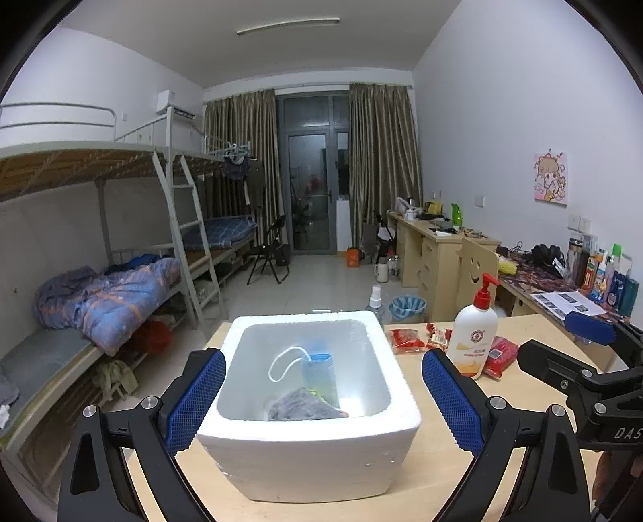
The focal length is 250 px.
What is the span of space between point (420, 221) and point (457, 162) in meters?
0.778

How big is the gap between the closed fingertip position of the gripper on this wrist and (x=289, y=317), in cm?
17.5

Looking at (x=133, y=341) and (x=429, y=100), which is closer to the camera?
(x=133, y=341)

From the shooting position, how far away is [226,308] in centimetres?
228.3

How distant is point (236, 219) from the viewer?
131.82 inches

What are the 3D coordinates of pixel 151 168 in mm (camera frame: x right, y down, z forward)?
(-1663, -1080, 1787)

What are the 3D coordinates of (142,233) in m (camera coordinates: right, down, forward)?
(-2.063, -0.526, 2.240)

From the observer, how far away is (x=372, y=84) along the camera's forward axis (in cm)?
284.0

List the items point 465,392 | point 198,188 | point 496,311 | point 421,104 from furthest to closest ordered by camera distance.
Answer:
point 198,188
point 421,104
point 496,311
point 465,392

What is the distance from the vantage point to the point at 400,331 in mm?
513

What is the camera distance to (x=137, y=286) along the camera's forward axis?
110.7 cm

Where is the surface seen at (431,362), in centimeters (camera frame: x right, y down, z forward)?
(4.9, 3.8, 10.0)

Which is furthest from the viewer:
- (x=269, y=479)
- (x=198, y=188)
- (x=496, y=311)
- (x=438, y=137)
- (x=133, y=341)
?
(x=198, y=188)

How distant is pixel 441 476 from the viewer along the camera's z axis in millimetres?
210

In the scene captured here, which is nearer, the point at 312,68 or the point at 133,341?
the point at 133,341

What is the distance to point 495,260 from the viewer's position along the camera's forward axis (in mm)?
809

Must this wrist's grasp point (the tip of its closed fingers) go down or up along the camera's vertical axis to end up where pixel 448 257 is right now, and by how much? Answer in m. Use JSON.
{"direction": "up", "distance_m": 0.191}

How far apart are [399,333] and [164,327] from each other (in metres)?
1.679

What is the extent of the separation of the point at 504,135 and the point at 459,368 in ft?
6.091

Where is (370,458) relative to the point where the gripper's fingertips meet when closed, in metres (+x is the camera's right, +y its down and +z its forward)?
(0.037, 0.104, 0.022)

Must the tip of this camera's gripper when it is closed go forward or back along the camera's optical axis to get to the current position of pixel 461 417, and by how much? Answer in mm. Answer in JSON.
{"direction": "back", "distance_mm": 62}

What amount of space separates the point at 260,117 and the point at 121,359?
11.719ft

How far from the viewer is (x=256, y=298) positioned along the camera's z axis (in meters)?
2.504

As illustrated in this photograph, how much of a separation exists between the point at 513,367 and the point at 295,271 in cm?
299.7

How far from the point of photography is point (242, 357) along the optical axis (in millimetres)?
251

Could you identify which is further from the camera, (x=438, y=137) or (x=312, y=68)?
(x=312, y=68)

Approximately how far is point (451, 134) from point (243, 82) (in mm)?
3226
